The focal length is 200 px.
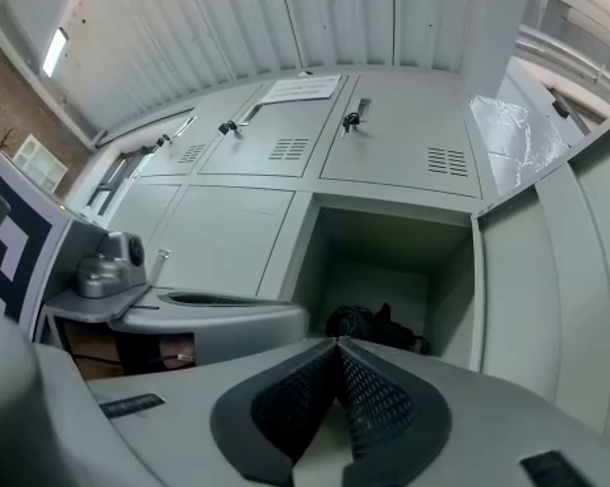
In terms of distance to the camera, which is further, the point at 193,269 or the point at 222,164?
the point at 222,164

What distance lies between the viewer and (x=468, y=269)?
28.4cm

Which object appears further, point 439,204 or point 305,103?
point 305,103

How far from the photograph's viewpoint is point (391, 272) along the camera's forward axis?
1.932 ft

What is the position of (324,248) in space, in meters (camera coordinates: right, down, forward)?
(0.042, 0.012, 0.440)

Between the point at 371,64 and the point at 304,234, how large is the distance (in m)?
1.635

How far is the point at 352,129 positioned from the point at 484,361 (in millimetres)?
424

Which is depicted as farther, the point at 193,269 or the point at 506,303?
the point at 193,269

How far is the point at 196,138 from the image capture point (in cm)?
49.7

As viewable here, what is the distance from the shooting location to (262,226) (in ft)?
0.985

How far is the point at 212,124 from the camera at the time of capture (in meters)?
0.508

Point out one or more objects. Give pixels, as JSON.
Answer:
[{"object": "umbrella", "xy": [370, 326]}]

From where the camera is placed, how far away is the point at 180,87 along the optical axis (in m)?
1.712

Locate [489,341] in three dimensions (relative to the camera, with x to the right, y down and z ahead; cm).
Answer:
(19.9, 11.5, 15.1)

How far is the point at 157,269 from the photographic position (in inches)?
13.03

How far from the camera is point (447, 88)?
0.342m

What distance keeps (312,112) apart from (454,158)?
318mm

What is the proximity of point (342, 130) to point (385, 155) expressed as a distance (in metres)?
0.111
